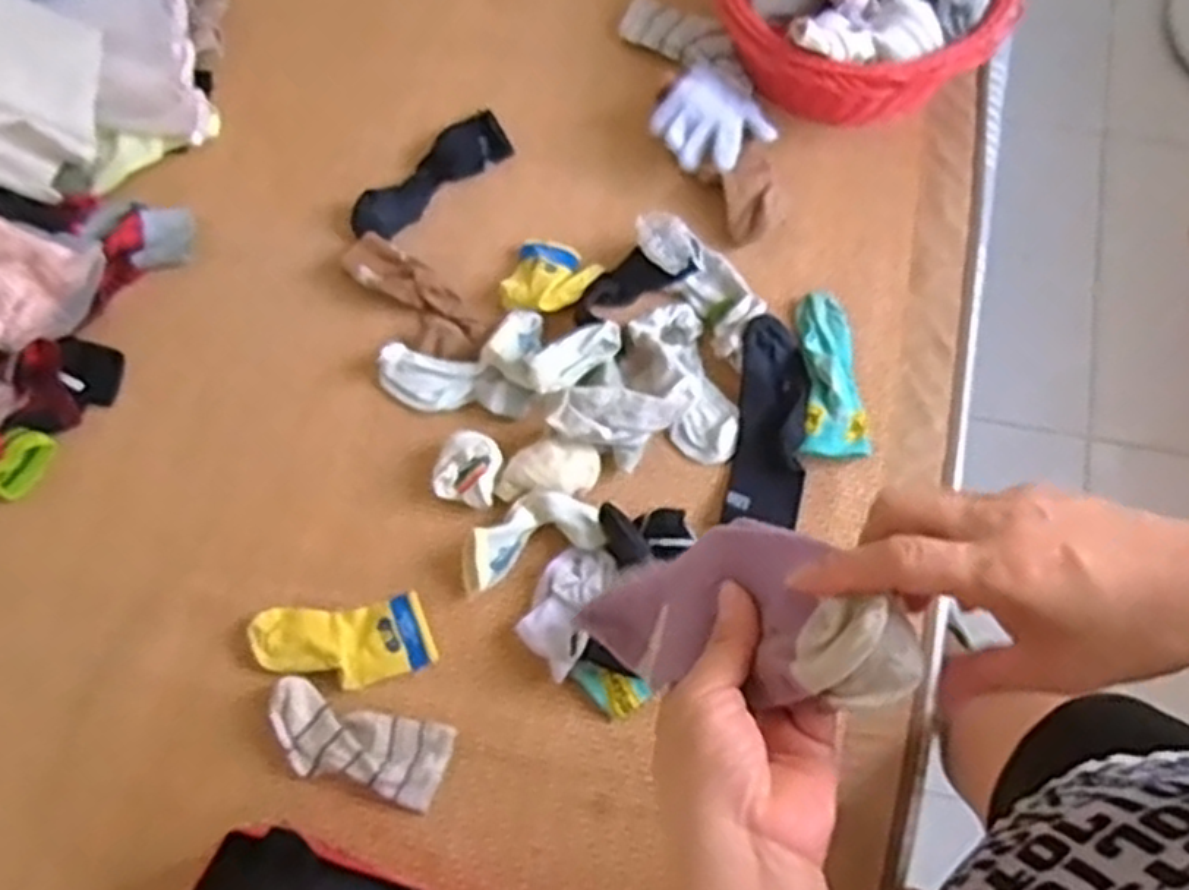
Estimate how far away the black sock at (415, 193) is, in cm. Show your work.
Opposite edges: (351, 231), (501, 126)
Actual size ≈ 18.2 cm
Apparent size = √((501 - 351)² + (231 - 126)²) = 183 px
Focal length ≈ 980 px
Depth = focal length × actual size / apparent size = 980 × 18.2 / 183 = 97.5 cm
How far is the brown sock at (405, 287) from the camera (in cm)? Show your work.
Opposite edges: (355, 241), (473, 359)
Actual size ≈ 15.8 cm
Apparent size = √((473 - 355)² + (359 - 241)²) = 167 px
Depth = focal length × actual size / apparent size = 980 × 15.8 / 167 = 92.7 cm
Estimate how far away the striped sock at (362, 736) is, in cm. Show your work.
Opposite edges: (267, 710), (446, 769)
Actual size ≈ 15.4 cm
Apparent size = √((446 - 267)² + (769 - 710)²) = 188 px
Depth = focal length × actual size / apparent size = 980 × 15.4 / 188 = 80.3 cm
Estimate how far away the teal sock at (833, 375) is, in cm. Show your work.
Opposite edges: (828, 292), (835, 460)
Actual size ≈ 15.0 cm
Apparent size = √((835 - 828)² + (460 - 292)²) = 168 px
Depth = focal length × actual size / apparent size = 980 × 15.0 / 168 = 87.5 cm
